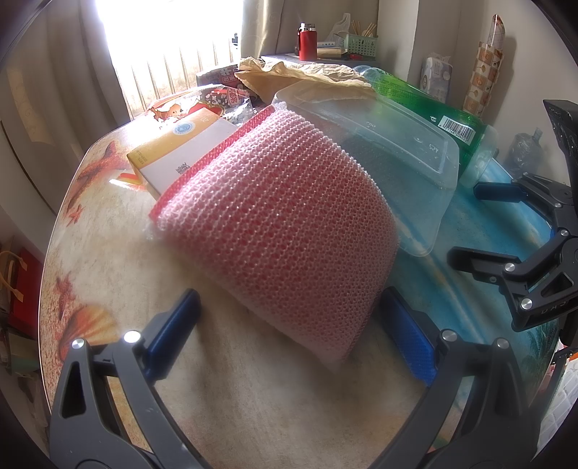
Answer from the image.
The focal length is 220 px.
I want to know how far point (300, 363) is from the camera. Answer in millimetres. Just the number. 101
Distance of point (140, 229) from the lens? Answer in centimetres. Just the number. 15.7
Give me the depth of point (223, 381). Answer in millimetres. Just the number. 95
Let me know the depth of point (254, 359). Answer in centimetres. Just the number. 10.3
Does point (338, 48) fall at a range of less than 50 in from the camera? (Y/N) Y.
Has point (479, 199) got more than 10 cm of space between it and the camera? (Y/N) Y.
